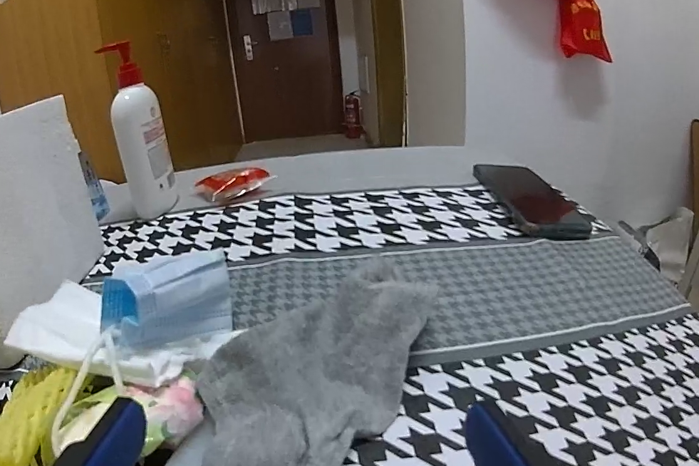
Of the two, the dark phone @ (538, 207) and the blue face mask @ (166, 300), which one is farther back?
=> That's the dark phone.
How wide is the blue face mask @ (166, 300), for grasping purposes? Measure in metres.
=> Something like 0.041 metres.
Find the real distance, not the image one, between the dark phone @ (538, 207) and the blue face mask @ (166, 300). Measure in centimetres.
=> Around 32.3 centimetres.
